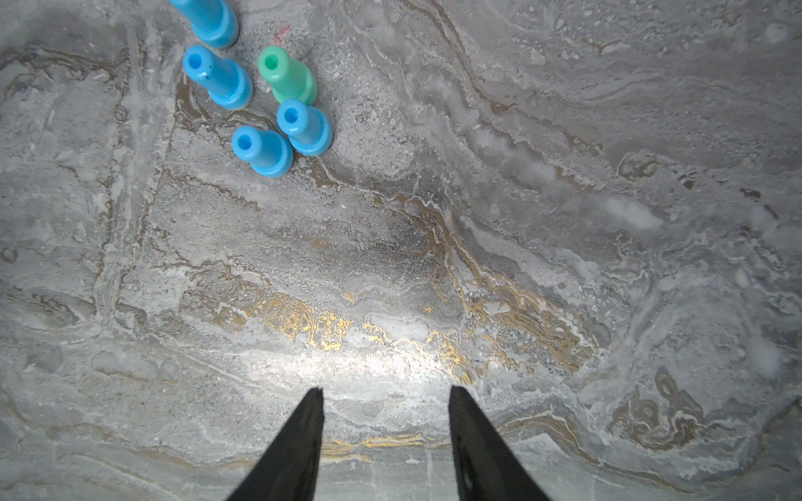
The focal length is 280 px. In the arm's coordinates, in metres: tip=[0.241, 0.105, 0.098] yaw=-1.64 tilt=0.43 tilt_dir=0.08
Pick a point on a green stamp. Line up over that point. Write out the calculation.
Green stamp: at (287, 73)
Spot straight below the gripper: (400, 321)
Gap right in the image ≈ -0.059 m
Gap up in the image ≈ 0.133 m
Image right, in the arm's axes = (cos(yaw), sin(yaw)) = (cos(-1.64), sin(-1.64)) = (-0.069, -0.998)
Image up, in the arm's axes = (-sin(yaw), cos(yaw)) = (0.998, -0.069)
Move = gap right · image right + gap up · image up = -0.059 · (-0.069, -0.998) + 0.133 · (0.998, -0.069) = (0.137, 0.050) m
New position = tip + move = (0.241, 0.105) + (0.137, 0.050) = (0.378, 0.155) m
Length of the move = √(0.137² + 0.050²) = 0.146 m
Lined up before the move (within 0.02 m)? 0.146 ≥ 0.02, so no
